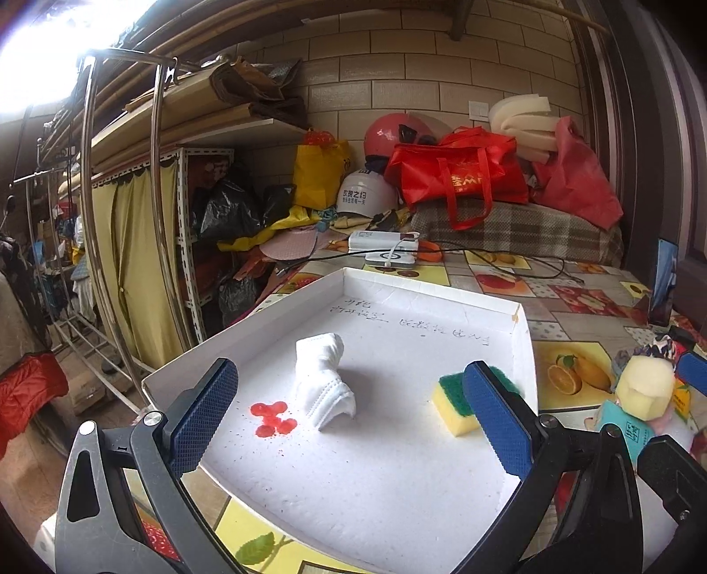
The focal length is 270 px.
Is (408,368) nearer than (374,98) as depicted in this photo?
Yes

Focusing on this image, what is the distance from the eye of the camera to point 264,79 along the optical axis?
2.162 feet

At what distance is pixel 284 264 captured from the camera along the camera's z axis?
817 mm

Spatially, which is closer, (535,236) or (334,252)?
(334,252)

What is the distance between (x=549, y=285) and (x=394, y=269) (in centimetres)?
31.2

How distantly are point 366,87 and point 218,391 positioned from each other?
3.820 feet

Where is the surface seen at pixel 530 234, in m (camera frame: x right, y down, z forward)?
(0.515, -0.156, 0.644)

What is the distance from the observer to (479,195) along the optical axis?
2.063 ft

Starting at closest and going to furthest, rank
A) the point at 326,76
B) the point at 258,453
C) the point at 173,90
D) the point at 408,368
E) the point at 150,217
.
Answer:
the point at 258,453
the point at 408,368
the point at 173,90
the point at 150,217
the point at 326,76

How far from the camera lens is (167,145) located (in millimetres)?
667

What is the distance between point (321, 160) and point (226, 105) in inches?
13.73

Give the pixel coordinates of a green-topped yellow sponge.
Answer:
(460, 400)

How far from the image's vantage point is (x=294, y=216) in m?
0.85

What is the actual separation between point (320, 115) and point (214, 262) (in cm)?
73.6

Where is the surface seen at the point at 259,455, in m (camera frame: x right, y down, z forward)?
(-0.060, 0.110, 0.149)

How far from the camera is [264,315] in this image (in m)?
0.26

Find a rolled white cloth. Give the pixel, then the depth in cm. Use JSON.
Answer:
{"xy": [325, 380], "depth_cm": 16.5}

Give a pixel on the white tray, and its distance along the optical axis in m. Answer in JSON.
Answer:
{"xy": [424, 289], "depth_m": 0.335}

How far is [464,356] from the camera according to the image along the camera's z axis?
0.25m

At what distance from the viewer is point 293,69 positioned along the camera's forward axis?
0.83 m
